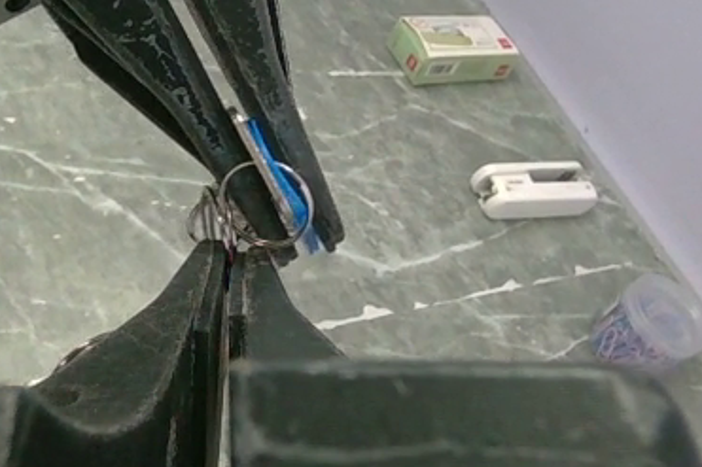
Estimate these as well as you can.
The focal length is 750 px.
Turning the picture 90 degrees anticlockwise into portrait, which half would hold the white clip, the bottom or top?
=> top
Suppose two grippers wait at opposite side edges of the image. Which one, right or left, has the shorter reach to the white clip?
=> right
